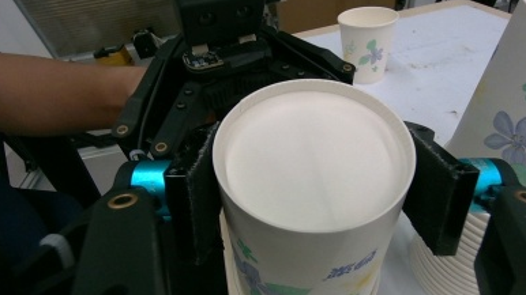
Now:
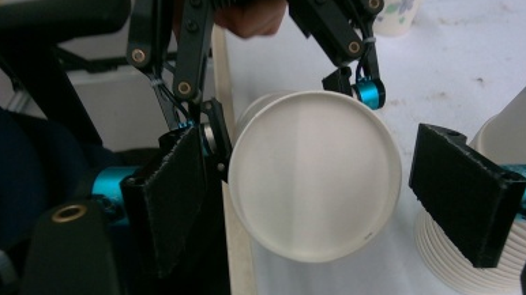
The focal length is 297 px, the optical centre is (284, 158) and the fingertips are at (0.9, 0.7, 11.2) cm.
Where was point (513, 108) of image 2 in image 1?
[461, 126]
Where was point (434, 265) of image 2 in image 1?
[431, 290]
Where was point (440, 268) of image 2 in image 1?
[436, 291]
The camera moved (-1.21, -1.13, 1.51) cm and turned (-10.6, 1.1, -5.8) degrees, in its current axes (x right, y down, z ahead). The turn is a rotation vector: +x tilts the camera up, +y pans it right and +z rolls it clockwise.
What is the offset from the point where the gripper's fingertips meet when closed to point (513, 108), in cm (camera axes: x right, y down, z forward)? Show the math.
Same point in image 1: (461, 126)
Lens distortion: small
Corrected for the turn = (461, 126) rotated by (10.6, -1.1, 5.8) degrees = (464, 88)
Parallax in x = 464 - 513 = -49 px
Pixels from centre = 464 - 284 = 180 px
Depth = (focal length * move right - pixels from centre * move ahead) / parallax = (297 * (-1.21) - 180 * 1.51) / (-49) = (-359.37 - 271.8) / (-49) = -631.17 / (-49) = 12.9 cm
Right of the camera = (x - centre x) * depth / focal length = (513 - 284) * 12.9 / 297 = 9.9 cm
Down from the camera = (y - centre y) * depth / focal length = (108 - 158) * 12.9 / 297 = -2.2 cm
Offset = (right, down, depth) - fingertips = (9.9, -2.2, 12.9) - (0.9, 0.7, 11.2) = (9.0, -2.9, 1.7) cm
If I closed now, would that point be between the fingertips? no
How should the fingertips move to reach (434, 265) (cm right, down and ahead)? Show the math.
Same point in image 1: (431, 290)
Lens distortion: small
Corrected for the turn = (431, 290) rotated by (10.6, -1.1, 5.8) degrees = (404, 240)
Parallax in x = 404 - 434 = -30 px
Pixels from centre = 404 - 284 = 120 px
Depth = (focal length * move right - pixels from centre * move ahead) / parallax = (297 * (-1.21) - 120 * 1.51) / (-30) = (-359.37 - 181.2) / (-30) = -540.57 / (-30) = 18.0 cm
Right of the camera = (x - centre x) * depth / focal length = (434 - 284) * 18.0 / 297 = 9.1 cm
Down from the camera = (y - centre y) * depth / focal length = (265 - 158) * 18.0 / 297 = 6.5 cm
Offset = (right, down, depth) - fingertips = (9.1, 6.5, 18.0) - (0.9, 0.7, 11.2) = (8.2, 5.8, 6.8) cm
If I closed now, would that point be between the fingertips? no
